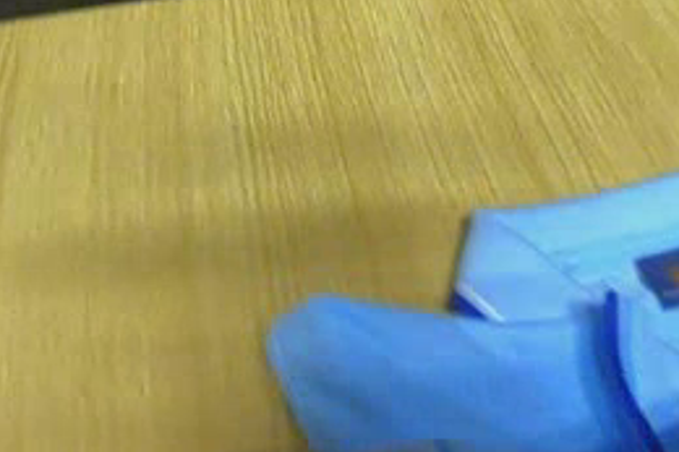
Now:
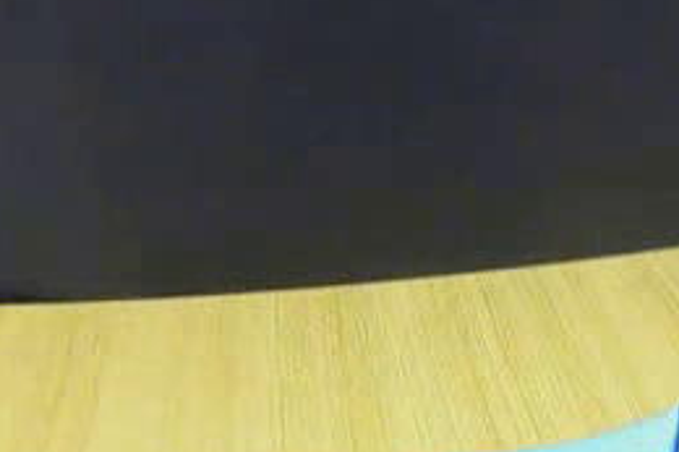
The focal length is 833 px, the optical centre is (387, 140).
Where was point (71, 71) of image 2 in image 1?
out of view
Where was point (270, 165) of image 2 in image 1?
out of view
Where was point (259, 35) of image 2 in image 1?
out of view
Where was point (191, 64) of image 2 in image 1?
out of view
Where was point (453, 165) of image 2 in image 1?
out of view
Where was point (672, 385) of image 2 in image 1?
out of view
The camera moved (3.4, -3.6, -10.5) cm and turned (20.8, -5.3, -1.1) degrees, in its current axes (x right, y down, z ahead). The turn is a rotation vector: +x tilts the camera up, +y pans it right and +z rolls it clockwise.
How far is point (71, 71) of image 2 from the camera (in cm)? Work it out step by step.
In image 1: out of view, so can't triangulate
Depth by eye ≈ 40.6 cm
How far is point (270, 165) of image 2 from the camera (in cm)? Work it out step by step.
In image 1: out of view, so can't triangulate
Depth by eye ≈ 45.1 cm
